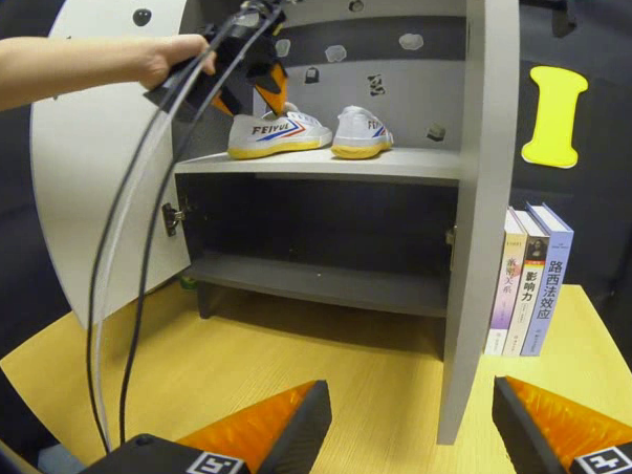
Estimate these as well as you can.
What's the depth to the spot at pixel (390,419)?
Roughly 36.5 cm.

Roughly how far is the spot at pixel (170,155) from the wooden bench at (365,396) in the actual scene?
Roughly 51.6 cm.

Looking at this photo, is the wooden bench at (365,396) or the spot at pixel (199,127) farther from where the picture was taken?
The spot at pixel (199,127).

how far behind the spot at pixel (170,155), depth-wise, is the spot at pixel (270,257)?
Roughly 10.2 cm.

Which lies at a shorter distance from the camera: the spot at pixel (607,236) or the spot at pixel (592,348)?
The spot at pixel (592,348).

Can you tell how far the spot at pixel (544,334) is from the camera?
Roughly 41.8 cm.

